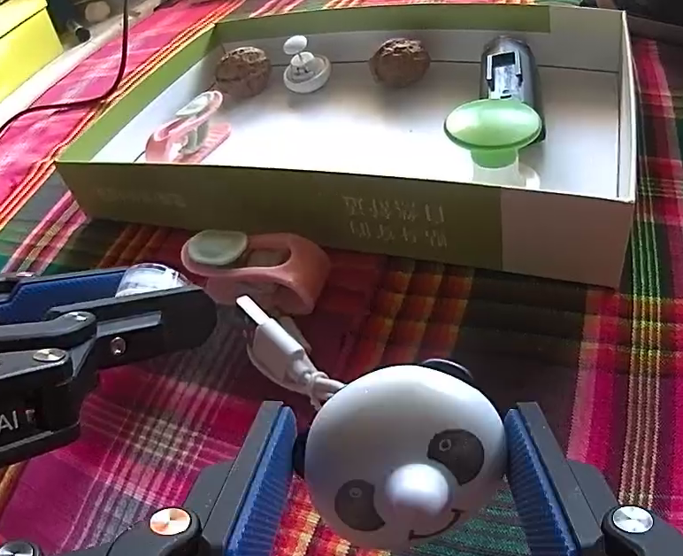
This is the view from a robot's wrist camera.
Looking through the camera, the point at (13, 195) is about 0.303 m away.
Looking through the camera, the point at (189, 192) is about 0.199 m away.
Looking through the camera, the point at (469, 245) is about 0.163 m away.
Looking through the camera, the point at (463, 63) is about 0.263 m away.
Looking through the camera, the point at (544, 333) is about 0.149 m away.
